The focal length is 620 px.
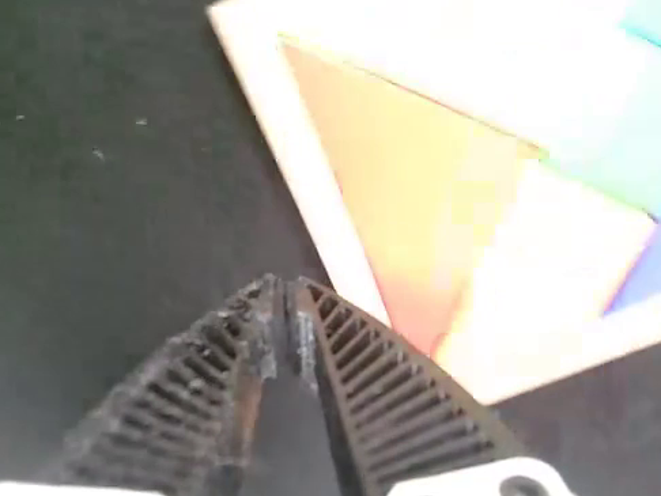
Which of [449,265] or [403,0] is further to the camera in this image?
[449,265]

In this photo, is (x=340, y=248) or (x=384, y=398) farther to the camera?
(x=340, y=248)

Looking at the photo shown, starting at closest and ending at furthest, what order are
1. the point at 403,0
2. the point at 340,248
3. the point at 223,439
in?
1. the point at 223,439
2. the point at 403,0
3. the point at 340,248

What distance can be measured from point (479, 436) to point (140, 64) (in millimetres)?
114

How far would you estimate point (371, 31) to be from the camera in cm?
14.7

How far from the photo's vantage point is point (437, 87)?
0.153 meters

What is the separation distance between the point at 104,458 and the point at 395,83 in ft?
0.350

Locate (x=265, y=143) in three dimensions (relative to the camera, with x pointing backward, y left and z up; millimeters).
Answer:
(-156, 16, 27)

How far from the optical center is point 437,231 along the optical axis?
16.7 centimetres

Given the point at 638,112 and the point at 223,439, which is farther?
the point at 638,112

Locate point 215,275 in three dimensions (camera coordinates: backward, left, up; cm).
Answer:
(-16.9, 3.1, -0.7)

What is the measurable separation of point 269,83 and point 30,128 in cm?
6.0

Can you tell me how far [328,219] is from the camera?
16.5 cm

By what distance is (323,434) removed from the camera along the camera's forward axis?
188 mm

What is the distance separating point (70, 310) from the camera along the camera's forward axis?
0.170m

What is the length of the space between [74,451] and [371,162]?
100 millimetres

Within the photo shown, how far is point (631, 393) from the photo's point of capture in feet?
0.620

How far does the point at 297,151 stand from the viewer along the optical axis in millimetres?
157

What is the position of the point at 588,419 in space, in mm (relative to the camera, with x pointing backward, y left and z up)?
(-191, -78, -52)

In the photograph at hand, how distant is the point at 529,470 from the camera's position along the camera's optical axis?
81 mm

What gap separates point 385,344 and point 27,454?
0.133 meters

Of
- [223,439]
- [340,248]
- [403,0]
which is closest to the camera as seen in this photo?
[223,439]

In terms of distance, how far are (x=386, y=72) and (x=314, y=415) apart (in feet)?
0.330
